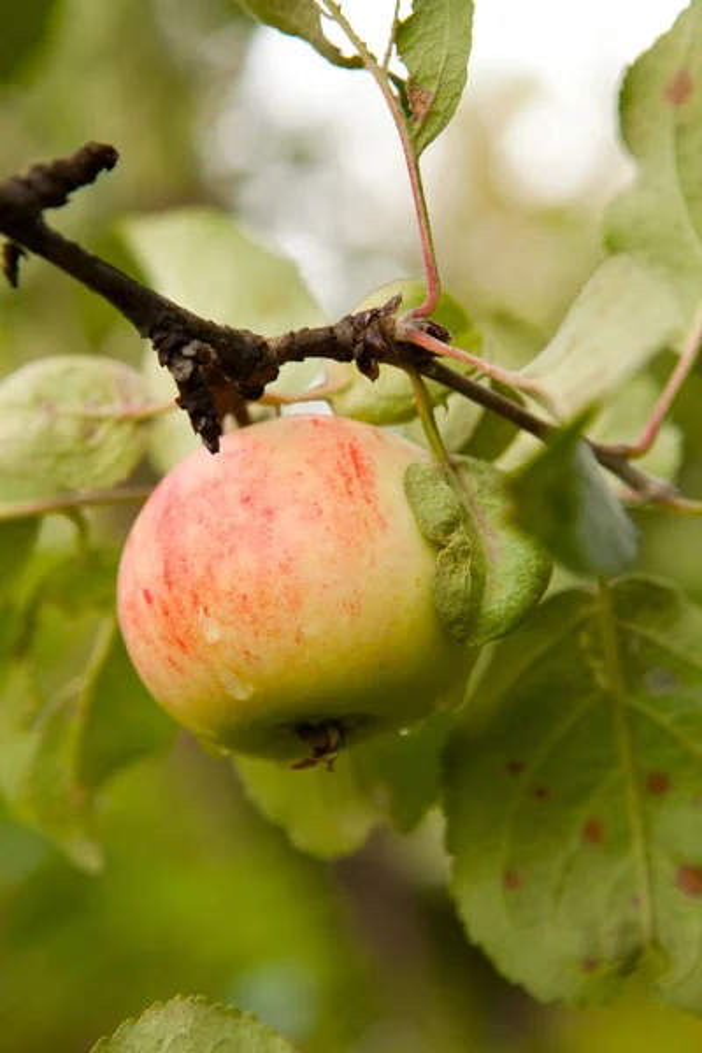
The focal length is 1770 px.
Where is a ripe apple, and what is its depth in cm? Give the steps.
Location: (290, 592)
Opposite edges: (230, 434), (346, 743)
Size in the image = √((346 − 230)² + (743 − 434)²) = 330 px
Actual size ≈ 6.5 cm
Depth = focal length × actual size ÷ size in the image = 1770 × 6.5 ÷ 330 = 34.9 cm
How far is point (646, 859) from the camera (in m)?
0.418
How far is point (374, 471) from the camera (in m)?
0.357
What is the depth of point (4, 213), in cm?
31.0
